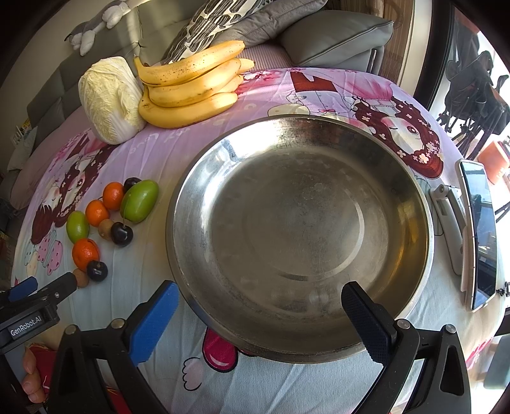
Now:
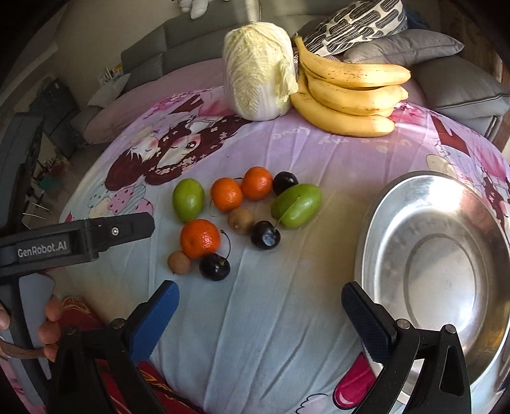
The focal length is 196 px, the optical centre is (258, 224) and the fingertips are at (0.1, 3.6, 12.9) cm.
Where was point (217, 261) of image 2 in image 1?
[94, 265]
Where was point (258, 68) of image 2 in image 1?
[103, 101]
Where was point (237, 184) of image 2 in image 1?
[100, 202]
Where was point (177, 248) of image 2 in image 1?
[75, 267]
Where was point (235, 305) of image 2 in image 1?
[115, 296]
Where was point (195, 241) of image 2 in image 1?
[80, 256]
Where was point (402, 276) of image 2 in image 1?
[241, 228]
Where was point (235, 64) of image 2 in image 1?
[88, 105]
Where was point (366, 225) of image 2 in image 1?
[176, 196]
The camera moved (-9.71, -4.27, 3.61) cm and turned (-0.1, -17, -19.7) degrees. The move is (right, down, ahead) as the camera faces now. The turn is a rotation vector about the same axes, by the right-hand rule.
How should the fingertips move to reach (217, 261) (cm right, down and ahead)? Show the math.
Same point in image 1: (94, 265)
Lens distortion: too large to triangulate
Depth by eye ~ 16.8 cm
Right of the camera ~ -3.6 cm
Down from the camera ~ 3.3 cm
From the fingertips = (right, down, depth) - fingertips = (-3.6, 3.3, 16.8) - (0.1, 3.6, 12.9) = (-3.7, -0.3, 3.9) cm
Would the fingertips close on that exact spot? no
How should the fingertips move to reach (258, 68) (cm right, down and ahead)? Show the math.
Same point in image 1: (103, 101)
Lens distortion: too large to triangulate
Depth by eye ~ 19.3 cm
Right of the camera ~ 0.0 cm
Down from the camera ~ -20.2 cm
From the fingertips = (right, down, depth) - fingertips = (0.0, -20.2, 19.3) - (0.1, 3.6, 12.9) = (-0.1, -23.8, 6.4) cm
Would the fingertips close on that exact spot? no
